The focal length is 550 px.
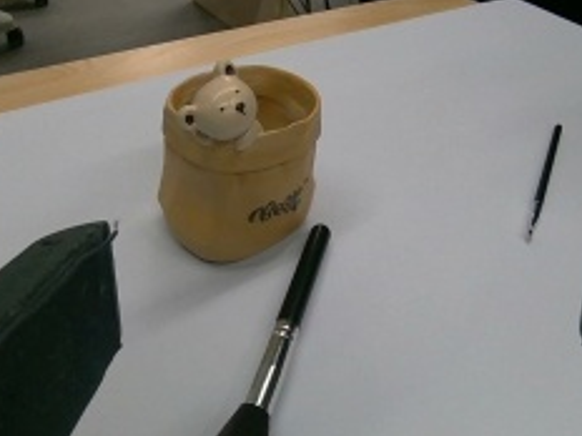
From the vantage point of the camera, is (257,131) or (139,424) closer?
(139,424)

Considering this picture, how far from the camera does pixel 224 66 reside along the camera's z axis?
230 millimetres

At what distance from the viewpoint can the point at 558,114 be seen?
1.460ft

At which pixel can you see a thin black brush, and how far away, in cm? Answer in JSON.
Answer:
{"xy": [543, 181], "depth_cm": 36.6}

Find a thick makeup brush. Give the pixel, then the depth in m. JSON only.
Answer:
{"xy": [272, 364], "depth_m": 0.236}

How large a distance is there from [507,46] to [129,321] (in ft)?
1.533

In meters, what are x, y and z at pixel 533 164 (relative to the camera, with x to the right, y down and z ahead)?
(0.173, -0.039, 0.387)

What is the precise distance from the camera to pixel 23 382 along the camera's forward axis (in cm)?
6.7

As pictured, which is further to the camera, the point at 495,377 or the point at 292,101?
the point at 292,101

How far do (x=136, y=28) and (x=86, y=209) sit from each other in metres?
1.774

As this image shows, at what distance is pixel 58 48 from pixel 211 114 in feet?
5.763

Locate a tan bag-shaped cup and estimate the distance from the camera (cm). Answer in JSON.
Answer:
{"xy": [242, 164], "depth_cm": 24.9}

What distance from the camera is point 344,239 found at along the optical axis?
312 mm

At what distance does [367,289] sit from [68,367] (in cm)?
21.9

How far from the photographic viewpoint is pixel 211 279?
281mm

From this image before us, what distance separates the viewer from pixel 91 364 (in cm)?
8.6

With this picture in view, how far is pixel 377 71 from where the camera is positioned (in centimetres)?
47.7

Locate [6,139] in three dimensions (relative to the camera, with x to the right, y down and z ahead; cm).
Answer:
(-18.8, -5.2, 35.9)

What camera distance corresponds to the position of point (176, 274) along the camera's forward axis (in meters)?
0.282
